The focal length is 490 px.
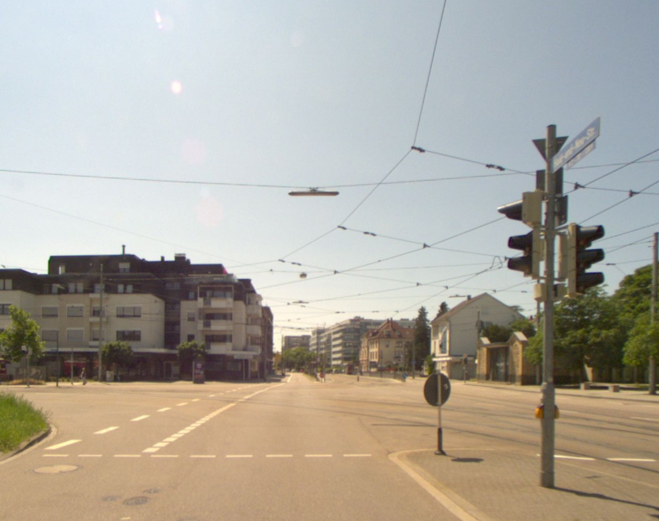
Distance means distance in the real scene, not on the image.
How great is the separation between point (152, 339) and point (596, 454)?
5152cm

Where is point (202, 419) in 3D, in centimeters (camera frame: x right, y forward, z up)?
(-422, 1509, -507)

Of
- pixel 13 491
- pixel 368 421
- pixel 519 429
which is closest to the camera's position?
pixel 13 491

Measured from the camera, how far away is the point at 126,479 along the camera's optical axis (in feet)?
22.4

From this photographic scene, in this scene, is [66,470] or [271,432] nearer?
[66,470]

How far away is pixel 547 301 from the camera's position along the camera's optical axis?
6.58 m

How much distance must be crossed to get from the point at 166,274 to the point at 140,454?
56483 mm

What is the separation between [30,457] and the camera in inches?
333

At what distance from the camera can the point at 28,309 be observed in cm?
5205

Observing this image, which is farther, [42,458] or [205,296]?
[205,296]

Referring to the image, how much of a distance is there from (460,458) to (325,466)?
2.88m

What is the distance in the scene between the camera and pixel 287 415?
1757cm

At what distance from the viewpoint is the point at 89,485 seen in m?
6.39

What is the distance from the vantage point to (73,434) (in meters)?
11.7

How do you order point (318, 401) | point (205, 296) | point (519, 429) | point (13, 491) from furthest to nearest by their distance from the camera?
point (205, 296)
point (318, 401)
point (519, 429)
point (13, 491)

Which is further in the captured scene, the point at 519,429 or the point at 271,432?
the point at 519,429

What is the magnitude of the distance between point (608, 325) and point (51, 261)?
5878 cm

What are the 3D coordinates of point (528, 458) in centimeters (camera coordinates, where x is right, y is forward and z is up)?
(384, 983, -390)

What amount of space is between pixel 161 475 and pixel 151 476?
175mm

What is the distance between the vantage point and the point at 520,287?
6652 mm

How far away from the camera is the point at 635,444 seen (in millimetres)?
12384

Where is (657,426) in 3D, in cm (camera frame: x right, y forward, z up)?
(1034, 1693, -541)

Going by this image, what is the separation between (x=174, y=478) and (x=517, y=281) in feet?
18.2
